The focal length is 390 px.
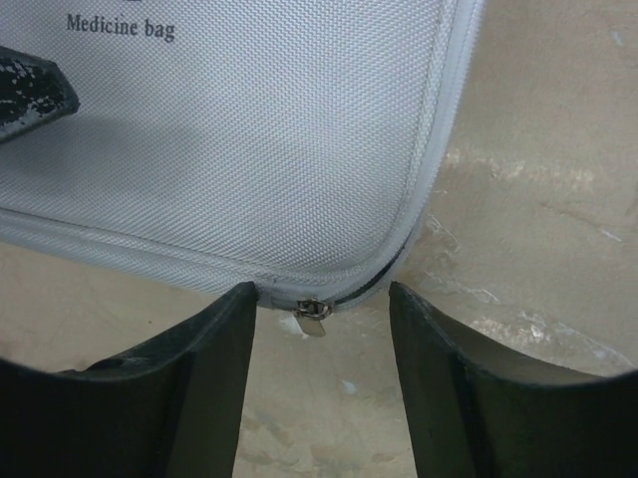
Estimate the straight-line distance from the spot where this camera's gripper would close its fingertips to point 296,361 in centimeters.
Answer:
10.9

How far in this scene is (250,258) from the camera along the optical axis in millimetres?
147

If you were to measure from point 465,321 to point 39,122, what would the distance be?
21.0 centimetres

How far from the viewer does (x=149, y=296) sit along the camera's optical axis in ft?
0.839

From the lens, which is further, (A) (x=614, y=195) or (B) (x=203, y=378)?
(A) (x=614, y=195)

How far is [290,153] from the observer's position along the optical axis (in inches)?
5.42

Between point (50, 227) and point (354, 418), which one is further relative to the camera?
point (354, 418)

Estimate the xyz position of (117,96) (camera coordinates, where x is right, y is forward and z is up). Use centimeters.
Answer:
(-8.0, 14.8, 5.7)

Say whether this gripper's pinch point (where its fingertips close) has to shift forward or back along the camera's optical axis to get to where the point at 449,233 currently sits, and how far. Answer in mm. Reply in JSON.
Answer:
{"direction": "forward", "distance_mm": 69}

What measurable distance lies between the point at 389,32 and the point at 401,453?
0.227 meters

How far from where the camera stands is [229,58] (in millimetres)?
137

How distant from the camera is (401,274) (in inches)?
8.89

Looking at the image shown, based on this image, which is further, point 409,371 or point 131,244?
point 131,244

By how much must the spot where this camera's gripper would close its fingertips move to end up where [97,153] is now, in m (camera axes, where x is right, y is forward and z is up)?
(-0.089, 0.004, 0.054)

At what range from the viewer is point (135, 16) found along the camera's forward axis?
142 millimetres

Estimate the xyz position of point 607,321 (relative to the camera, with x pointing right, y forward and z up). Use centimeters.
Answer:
(15.2, 20.9, -4.1)

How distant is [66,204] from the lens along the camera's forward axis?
0.159 m

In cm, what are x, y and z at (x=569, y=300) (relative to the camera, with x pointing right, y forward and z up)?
(13.2, 21.2, -3.0)

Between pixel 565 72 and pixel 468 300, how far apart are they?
13.0cm

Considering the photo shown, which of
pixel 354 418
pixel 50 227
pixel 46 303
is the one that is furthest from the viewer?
pixel 46 303

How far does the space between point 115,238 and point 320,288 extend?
0.282 feet

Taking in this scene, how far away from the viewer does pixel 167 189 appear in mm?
149

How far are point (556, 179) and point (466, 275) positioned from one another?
69mm

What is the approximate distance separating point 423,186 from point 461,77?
0.121 feet

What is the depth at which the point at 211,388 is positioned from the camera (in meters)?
0.091

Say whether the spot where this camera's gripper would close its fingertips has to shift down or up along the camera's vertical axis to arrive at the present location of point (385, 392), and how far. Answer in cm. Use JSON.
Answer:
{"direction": "down", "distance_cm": 7.1}

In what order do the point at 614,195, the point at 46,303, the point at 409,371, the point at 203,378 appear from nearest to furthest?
the point at 203,378
the point at 409,371
the point at 614,195
the point at 46,303
